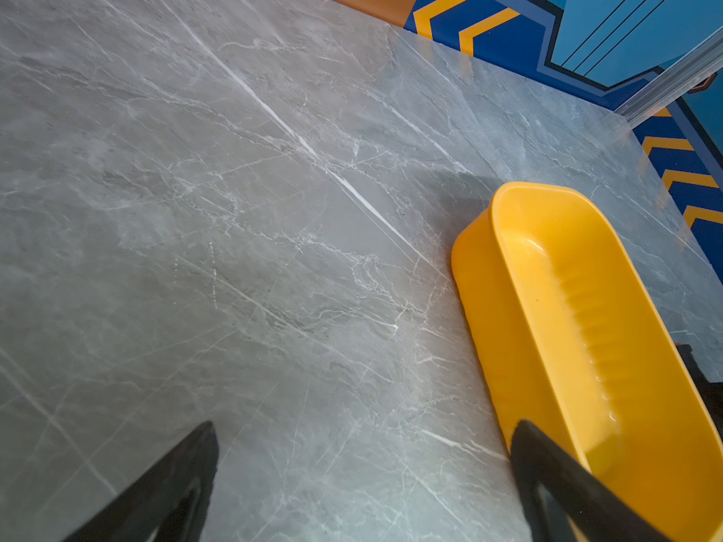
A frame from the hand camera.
Which is the far one, the spot at pixel (x=531, y=325) or the spot at pixel (x=585, y=119)?
the spot at pixel (x=585, y=119)
Determine whether the spot at pixel (x=705, y=212) is positioned farther from the camera than the spot at pixel (x=583, y=368).
yes
If I'm looking through this camera, how far away is the spot at pixel (x=534, y=427)?
roughly 0.088 m
Please tell me the depth of the spot at pixel (x=112, y=123) as seen from the camera.
roughly 0.195 m
Tell me how far into the scene the spot at pixel (x=536, y=315) sits, measured from the camera.
roughly 0.286 m
What's the 3D distance the spot at pixel (x=583, y=368) to the spot at pixel (x=536, y=315)?
roughly 0.065 m
